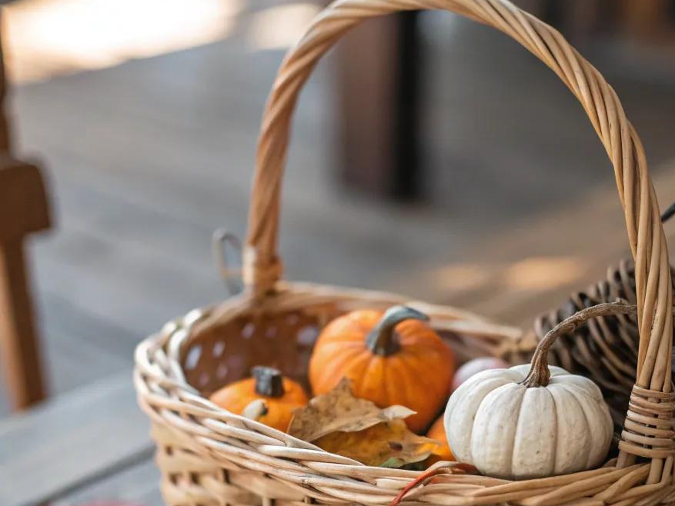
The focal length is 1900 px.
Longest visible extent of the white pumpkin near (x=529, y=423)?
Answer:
~0.080 m.
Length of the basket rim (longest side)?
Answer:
~0.270 m.
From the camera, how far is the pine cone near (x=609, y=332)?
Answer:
~0.977 m.
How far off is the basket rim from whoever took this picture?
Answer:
~0.904 m.
